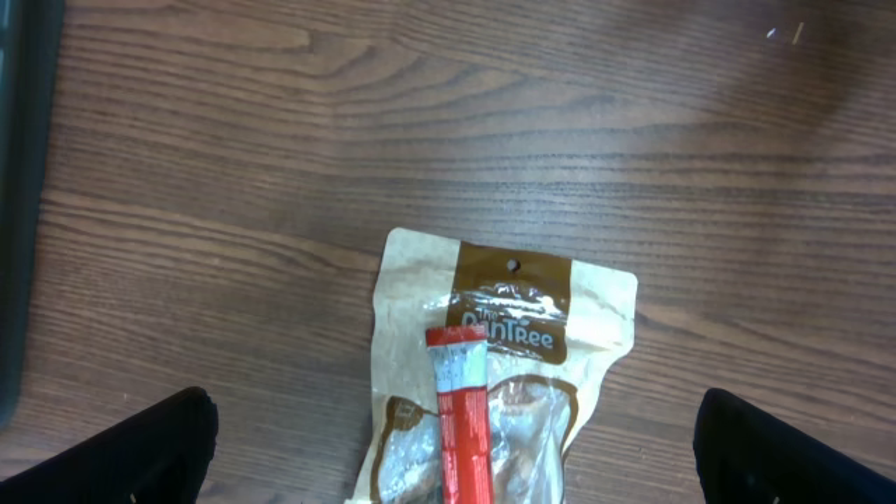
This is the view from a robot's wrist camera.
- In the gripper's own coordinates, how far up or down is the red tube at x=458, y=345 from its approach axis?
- Down: 83 mm
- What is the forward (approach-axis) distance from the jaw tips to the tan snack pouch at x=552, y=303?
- 156 mm
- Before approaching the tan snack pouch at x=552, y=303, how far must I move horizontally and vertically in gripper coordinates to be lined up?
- Right: 60 mm; down: 71 mm
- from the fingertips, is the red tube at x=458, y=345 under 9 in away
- Yes
